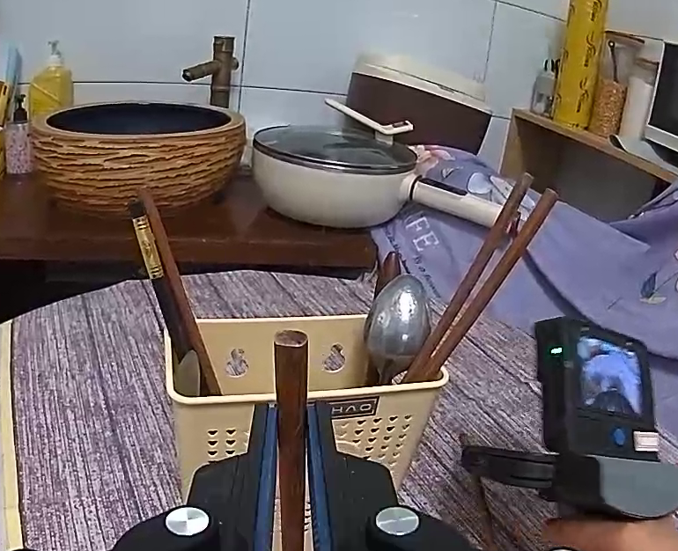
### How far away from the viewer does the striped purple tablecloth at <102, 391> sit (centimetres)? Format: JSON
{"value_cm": 44.2}

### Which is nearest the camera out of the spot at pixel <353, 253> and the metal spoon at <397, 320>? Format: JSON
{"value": "metal spoon at <397, 320>"}

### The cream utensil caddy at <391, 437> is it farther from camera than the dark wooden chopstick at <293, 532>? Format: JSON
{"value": true}

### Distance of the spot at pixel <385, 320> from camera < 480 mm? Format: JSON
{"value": true}

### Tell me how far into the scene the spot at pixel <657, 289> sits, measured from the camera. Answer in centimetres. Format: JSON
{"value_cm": 77.0}

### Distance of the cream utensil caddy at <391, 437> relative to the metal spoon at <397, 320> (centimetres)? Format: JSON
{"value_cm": 6.4}

